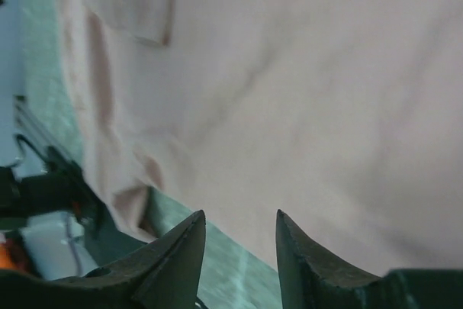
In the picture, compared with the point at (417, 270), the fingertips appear higher.
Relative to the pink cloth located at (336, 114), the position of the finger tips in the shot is lower.
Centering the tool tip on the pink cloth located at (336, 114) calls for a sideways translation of 57mm right.
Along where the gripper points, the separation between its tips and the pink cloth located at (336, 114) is 67mm.
